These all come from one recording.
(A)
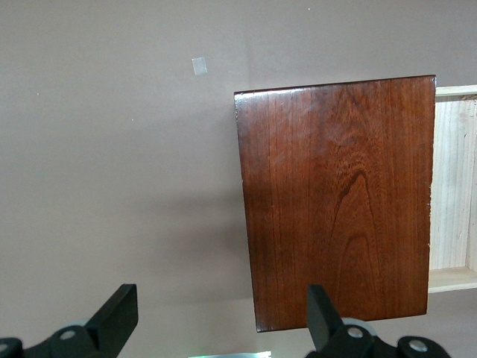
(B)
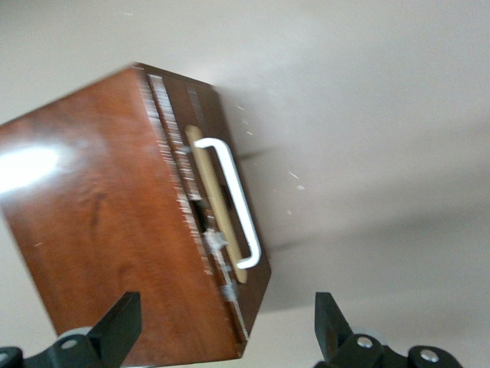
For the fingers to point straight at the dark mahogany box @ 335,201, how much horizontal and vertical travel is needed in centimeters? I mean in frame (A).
13.8 centimetres to the right / 1.6 centimetres up
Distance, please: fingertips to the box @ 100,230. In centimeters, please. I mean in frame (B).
24.6 centimetres
